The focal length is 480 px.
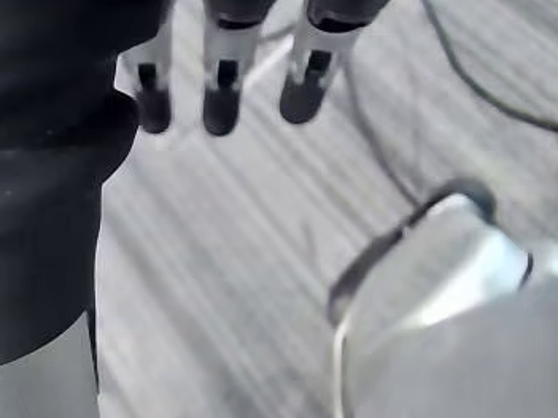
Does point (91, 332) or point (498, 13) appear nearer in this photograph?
point (91, 332)

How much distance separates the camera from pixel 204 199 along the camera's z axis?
58.1 cm

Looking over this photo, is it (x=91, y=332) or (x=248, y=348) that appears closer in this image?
(x=91, y=332)

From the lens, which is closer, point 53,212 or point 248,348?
point 53,212

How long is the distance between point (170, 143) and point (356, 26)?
0.487 metres

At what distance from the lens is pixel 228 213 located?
1.875 ft

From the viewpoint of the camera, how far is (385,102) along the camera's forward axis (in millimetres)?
538

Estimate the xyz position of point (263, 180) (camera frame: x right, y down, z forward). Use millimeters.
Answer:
(-19, -34, 564)

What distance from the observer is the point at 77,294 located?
0.070 metres

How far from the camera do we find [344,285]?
529mm

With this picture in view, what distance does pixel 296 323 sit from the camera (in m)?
0.539

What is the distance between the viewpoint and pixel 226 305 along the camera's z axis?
0.561 m

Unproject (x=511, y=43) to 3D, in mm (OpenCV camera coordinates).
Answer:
(230, -168, 515)

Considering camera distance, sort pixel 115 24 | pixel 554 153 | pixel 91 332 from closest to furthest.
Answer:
pixel 115 24 < pixel 91 332 < pixel 554 153

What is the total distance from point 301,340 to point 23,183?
1.663ft

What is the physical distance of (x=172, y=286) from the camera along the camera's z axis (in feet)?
1.902

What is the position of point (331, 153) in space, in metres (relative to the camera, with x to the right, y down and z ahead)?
(0.057, -0.063, 0.547)

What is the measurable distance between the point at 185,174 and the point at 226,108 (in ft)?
1.375

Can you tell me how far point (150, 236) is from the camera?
594 mm

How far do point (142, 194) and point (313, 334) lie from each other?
26.7cm

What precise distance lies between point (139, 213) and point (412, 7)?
0.401 m

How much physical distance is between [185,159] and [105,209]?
0.128m

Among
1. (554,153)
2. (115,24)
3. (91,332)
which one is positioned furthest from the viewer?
(554,153)
